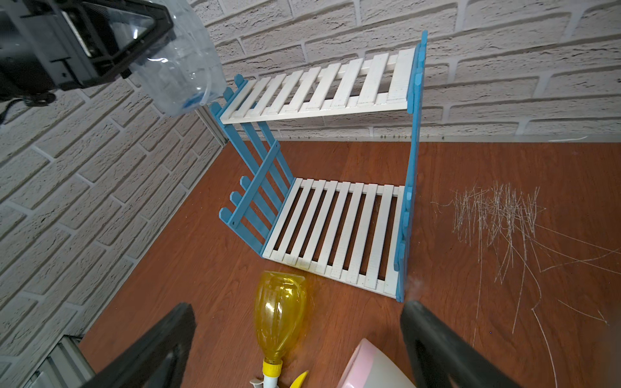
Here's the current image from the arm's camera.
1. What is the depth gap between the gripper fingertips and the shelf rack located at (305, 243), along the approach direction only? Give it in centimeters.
31.8 centimeters.
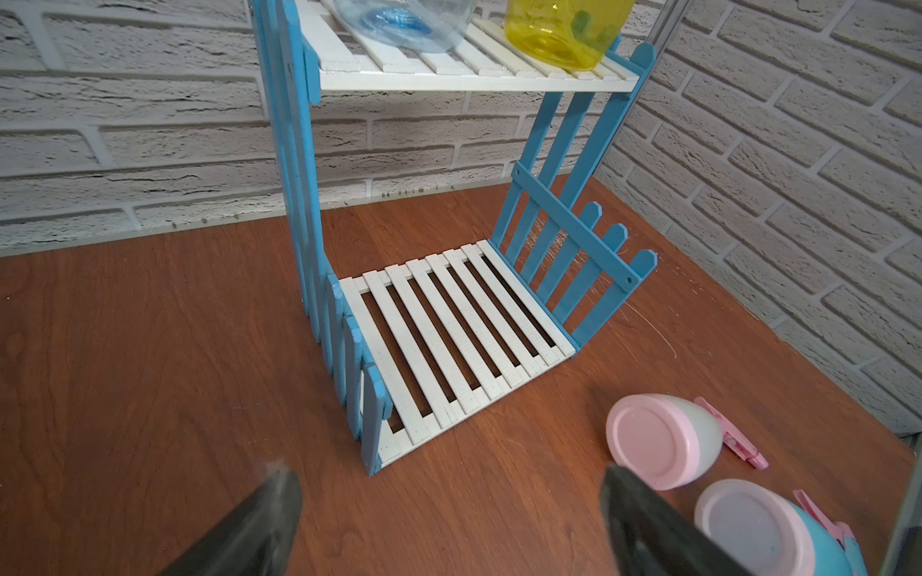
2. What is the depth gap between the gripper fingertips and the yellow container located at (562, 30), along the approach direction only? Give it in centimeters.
22.1 centimeters.
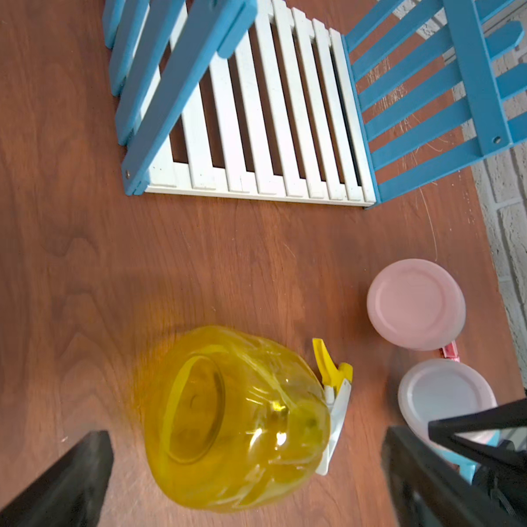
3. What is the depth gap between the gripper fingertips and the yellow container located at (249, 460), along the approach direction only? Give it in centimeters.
2.7 centimeters.
